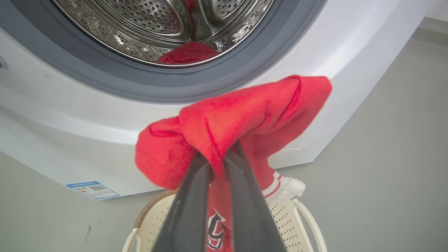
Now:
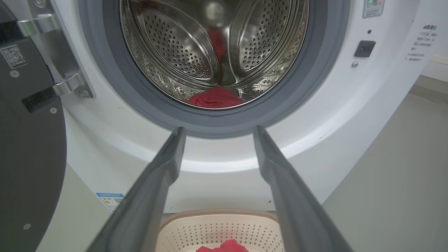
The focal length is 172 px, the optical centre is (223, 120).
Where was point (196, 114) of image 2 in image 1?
[161, 74]
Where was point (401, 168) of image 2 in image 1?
[391, 111]
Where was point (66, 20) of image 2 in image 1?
out of view
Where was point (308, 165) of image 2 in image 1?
hidden
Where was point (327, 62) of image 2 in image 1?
out of view
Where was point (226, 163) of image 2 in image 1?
hidden
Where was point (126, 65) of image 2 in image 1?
[39, 11]
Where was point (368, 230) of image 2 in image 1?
[362, 176]
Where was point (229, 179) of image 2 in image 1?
hidden
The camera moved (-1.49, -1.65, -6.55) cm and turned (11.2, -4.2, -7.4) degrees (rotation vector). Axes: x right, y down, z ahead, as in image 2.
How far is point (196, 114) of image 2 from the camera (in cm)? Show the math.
Match in image 1: (161, 74)
Lens distortion: small
Without the rotation = (161, 74) rotated by (-11.2, 4.2, 7.4) degrees = (181, 103)
Parallax in x = 181 - 196 = -15 px
Pixels from centre = 181 - 223 = -42 px
Depth = (focal length × move right - pixels from centre × move ahead) / parallax = (172 × (-1.49) - (-42) × (-6.55)) / (-15) = (-256.28 - 275.1) / (-15) = -531.38 / (-15) = 35.4 cm
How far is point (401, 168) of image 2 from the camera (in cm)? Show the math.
Match in image 1: (391, 111)
Lens distortion: too large to triangulate
Depth by eye ≈ 64.4 cm
